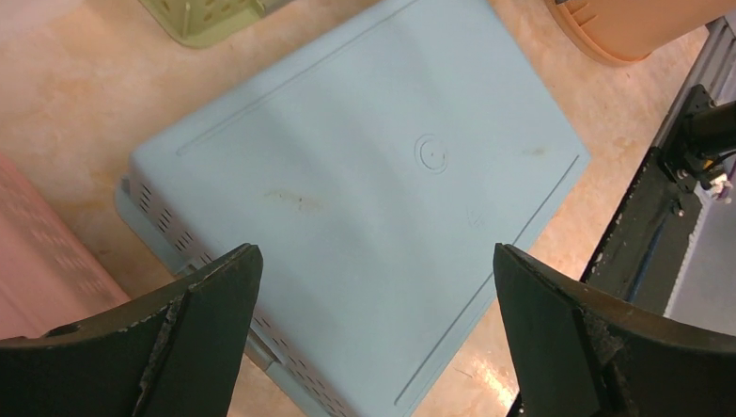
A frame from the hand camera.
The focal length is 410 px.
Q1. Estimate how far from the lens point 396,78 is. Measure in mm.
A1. Approximately 247 millimetres.

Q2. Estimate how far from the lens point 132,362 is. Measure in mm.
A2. Approximately 73 millimetres.

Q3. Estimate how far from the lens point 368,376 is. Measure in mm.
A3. Approximately 208 millimetres.

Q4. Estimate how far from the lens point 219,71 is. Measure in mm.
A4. Approximately 284 millimetres.

